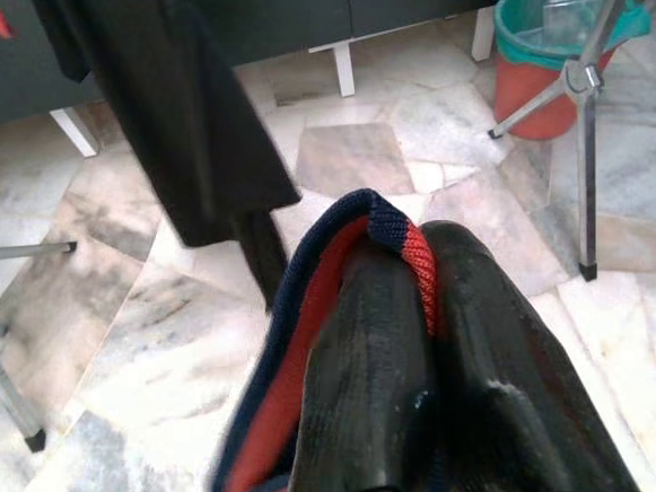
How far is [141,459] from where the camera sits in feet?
2.688

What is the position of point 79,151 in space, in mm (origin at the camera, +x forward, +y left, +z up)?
(1304, 701, 267)

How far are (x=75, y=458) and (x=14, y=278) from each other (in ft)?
1.592

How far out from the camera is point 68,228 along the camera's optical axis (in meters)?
1.150

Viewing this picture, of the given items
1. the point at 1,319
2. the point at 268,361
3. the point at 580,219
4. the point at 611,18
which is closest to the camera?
the point at 268,361

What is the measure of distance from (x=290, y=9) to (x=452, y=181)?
0.509 meters

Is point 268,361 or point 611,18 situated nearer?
point 268,361

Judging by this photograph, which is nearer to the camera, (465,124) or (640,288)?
(640,288)

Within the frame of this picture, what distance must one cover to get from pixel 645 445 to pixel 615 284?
281 millimetres

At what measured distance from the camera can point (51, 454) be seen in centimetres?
85.1

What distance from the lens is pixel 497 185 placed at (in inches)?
40.18

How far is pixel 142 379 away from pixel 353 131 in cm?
75.2

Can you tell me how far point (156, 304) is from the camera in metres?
0.990

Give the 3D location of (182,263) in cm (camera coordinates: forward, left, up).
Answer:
(103.7, 32.5, -3.8)

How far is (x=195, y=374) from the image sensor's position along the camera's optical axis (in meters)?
0.889

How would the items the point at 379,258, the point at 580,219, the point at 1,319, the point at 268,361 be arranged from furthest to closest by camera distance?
the point at 1,319
the point at 580,219
the point at 268,361
the point at 379,258

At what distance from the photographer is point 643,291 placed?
0.845 metres

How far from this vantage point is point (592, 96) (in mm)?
714

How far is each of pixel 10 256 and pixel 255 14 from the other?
2.279ft

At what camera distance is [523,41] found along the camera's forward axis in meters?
0.871

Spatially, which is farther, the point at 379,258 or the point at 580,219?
the point at 580,219

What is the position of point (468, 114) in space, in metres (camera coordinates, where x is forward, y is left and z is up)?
(1.152, -0.356, 0.335)

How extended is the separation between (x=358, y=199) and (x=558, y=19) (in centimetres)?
98.0
